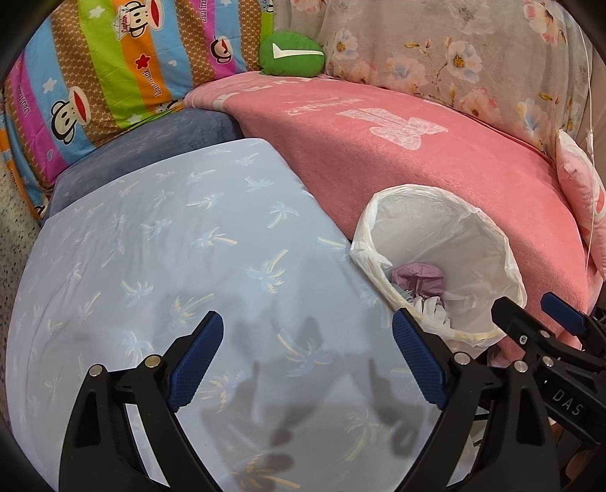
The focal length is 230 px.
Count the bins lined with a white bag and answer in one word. One
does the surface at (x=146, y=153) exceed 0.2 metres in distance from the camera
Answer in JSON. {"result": true}
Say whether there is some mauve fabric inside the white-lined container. Yes, there is.
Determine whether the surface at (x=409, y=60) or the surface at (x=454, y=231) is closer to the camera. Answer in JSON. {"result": "surface at (x=454, y=231)"}
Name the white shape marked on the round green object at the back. a check mark or swoosh
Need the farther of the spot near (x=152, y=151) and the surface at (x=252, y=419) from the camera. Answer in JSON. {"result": "spot near (x=152, y=151)"}
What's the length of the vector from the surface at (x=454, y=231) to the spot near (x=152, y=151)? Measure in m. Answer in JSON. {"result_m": 0.783}
